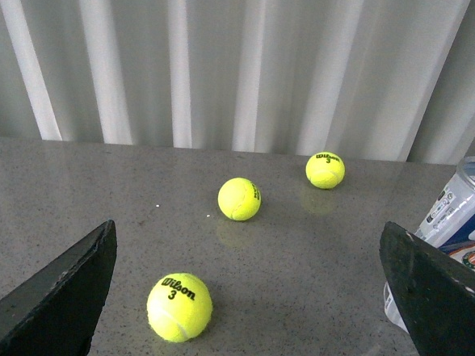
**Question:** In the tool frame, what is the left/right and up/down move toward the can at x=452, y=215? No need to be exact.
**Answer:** right 20 centimetres, down 11 centimetres

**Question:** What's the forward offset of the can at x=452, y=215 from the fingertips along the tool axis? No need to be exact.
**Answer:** 15 centimetres

